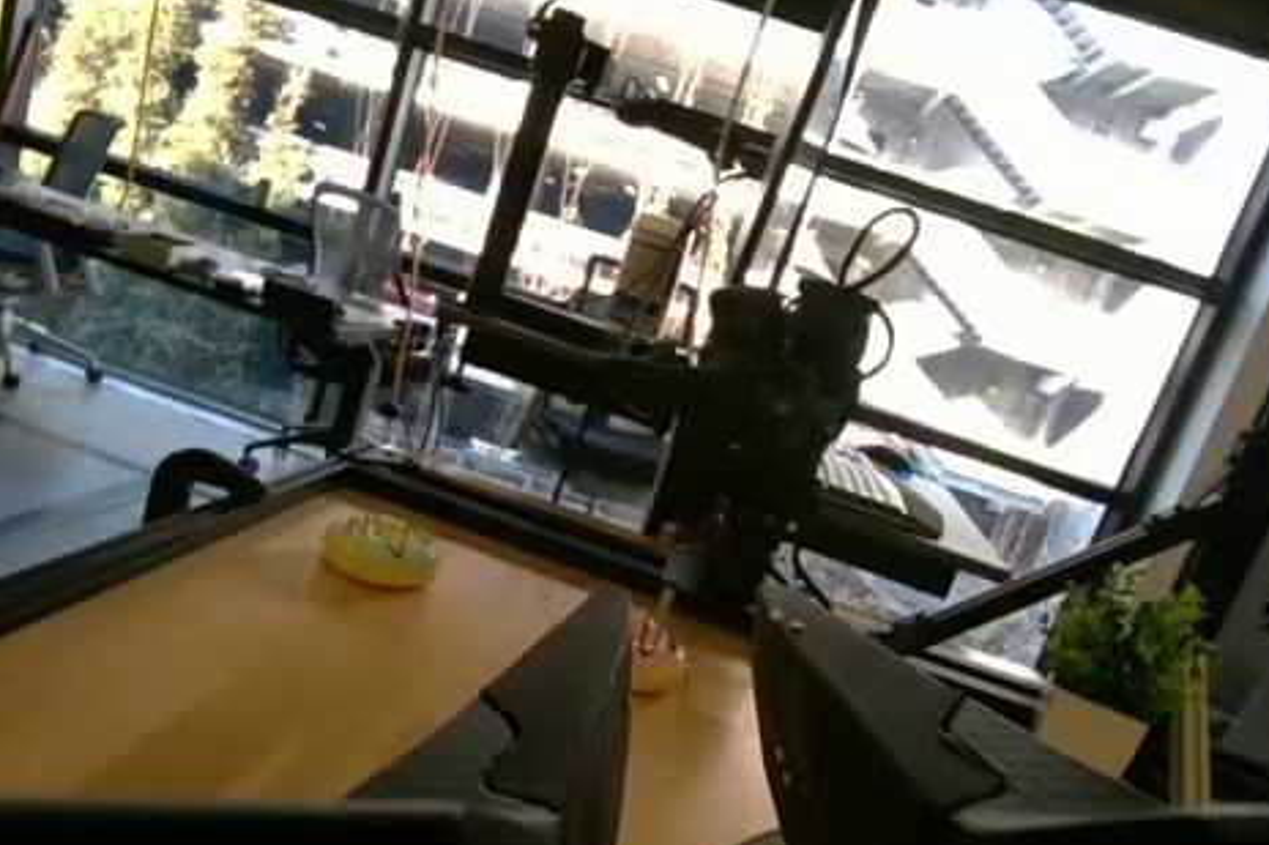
Q1. Told to pick the object farther right in the photo, which should the robot choose: the green donut at 381,551 or the pink donut at 657,665?
A1. The pink donut

Q2. To bring the green donut at 381,551 into the middle of the view after focusing on the pink donut at 657,665, should I tell the operator to pan right or left?
A2. Left

